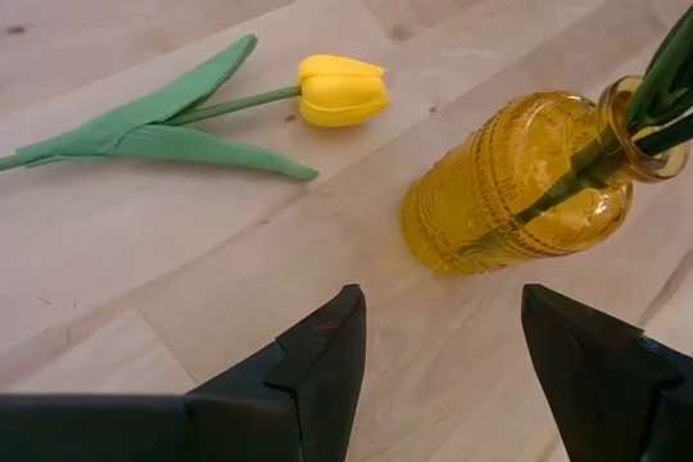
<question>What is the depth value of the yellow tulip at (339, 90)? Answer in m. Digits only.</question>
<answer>0.196</answer>
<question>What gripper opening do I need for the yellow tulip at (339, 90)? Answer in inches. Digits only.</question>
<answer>1.7</answer>
